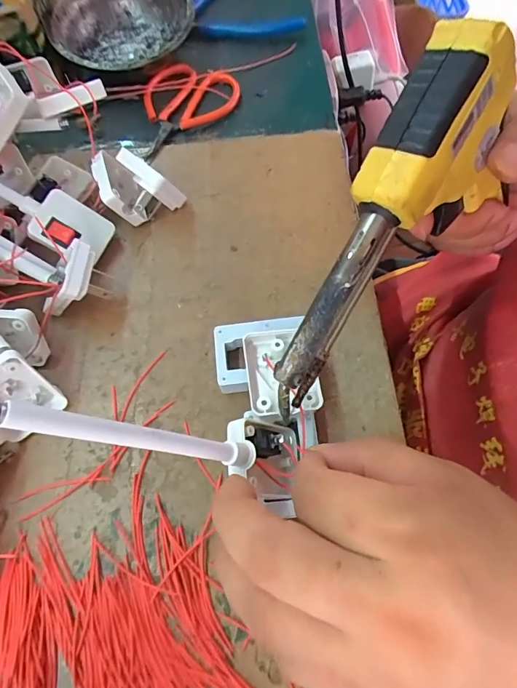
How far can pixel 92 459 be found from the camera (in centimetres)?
24.4

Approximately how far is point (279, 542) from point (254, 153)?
30.0 centimetres

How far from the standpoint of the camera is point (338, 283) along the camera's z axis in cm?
18.4

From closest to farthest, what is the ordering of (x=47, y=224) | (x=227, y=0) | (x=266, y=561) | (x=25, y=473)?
(x=266, y=561)
(x=25, y=473)
(x=47, y=224)
(x=227, y=0)

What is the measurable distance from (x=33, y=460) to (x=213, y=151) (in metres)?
0.26

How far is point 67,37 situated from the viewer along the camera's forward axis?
383 mm

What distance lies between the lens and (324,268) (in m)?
0.30

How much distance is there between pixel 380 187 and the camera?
17.3 centimetres

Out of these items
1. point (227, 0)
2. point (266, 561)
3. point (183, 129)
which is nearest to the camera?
point (266, 561)

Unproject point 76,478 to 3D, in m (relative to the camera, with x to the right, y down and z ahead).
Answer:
(-0.103, 0.076, 0.238)

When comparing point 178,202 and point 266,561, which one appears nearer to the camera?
point 266,561

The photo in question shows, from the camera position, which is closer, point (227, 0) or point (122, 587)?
point (122, 587)

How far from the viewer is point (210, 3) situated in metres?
0.44

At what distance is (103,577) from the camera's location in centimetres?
21.5

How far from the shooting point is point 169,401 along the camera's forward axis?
0.843 feet

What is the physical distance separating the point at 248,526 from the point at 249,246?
20.9cm

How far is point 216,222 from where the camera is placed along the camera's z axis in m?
0.32

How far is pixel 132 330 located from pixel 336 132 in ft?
0.77

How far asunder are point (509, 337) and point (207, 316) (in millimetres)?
189

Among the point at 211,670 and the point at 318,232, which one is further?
the point at 318,232

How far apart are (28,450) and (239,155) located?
0.868 feet

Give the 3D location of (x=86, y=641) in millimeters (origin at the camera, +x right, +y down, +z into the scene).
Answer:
(-83, 144, 203)

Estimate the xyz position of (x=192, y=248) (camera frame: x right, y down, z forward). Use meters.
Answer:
(-0.048, -0.070, 0.307)
